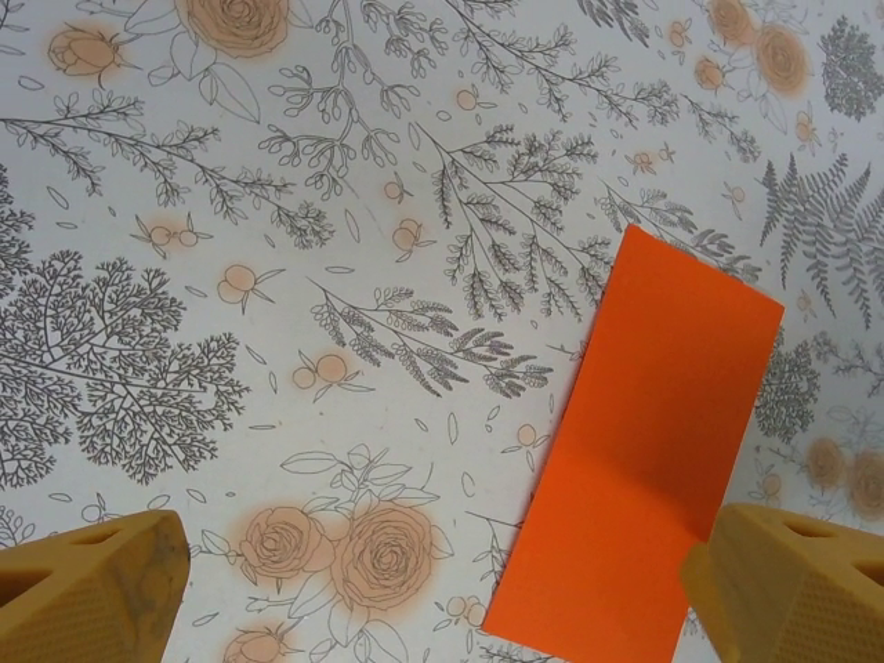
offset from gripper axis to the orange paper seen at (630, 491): Right: 8.8 cm and down: 10.6 cm.
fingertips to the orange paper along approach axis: 13.0 cm.
